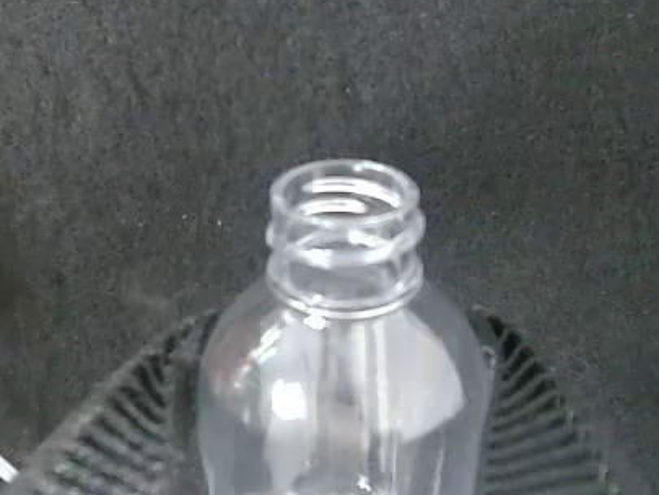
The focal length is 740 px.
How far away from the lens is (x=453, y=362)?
10.9cm

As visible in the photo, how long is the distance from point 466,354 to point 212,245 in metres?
0.09

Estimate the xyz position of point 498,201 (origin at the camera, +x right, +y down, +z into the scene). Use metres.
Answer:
(0.040, -0.011, 0.176)

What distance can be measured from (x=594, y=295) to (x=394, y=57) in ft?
0.24

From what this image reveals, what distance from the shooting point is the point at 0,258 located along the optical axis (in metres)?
0.19

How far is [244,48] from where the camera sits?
0.587 ft

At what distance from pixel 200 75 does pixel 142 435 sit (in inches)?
4.11

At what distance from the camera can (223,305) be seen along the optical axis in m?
0.18

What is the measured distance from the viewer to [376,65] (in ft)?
0.58

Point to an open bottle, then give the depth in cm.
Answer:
[342,430], 10.3 cm

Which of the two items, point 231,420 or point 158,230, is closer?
point 231,420

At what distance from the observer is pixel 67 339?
7.32 inches

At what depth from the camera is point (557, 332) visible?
177 millimetres

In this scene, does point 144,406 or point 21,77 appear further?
point 21,77

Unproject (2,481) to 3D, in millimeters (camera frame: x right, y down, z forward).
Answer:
(-83, 59, 189)

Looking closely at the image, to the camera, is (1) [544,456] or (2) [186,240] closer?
(1) [544,456]

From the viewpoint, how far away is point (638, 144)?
17.3 cm

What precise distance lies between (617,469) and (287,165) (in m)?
0.11
